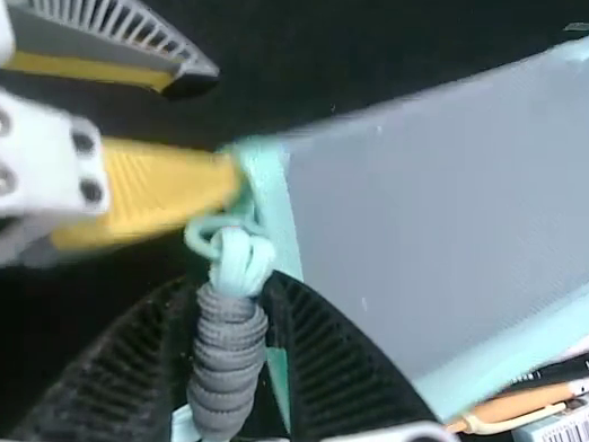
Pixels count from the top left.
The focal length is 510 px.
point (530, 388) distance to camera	0.250 m
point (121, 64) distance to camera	0.142 m
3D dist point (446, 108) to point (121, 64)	0.161 m
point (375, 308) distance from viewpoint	0.223 m
